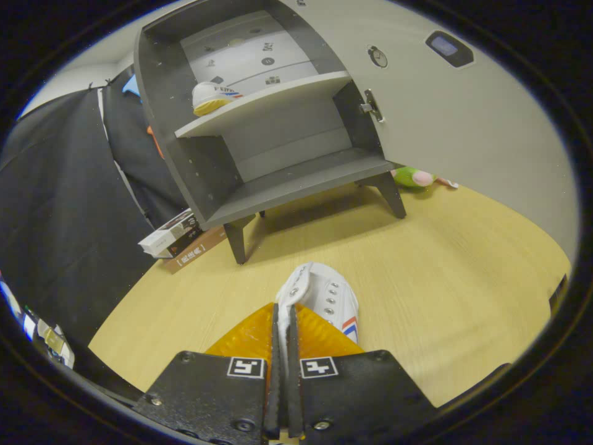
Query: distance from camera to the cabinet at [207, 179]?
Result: roughly 36.2 centimeters
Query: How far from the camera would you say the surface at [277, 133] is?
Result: roughly 49.3 centimeters
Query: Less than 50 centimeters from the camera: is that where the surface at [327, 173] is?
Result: yes
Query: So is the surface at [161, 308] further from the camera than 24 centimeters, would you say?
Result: yes
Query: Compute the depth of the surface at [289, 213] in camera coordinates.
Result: roughly 52.2 centimeters
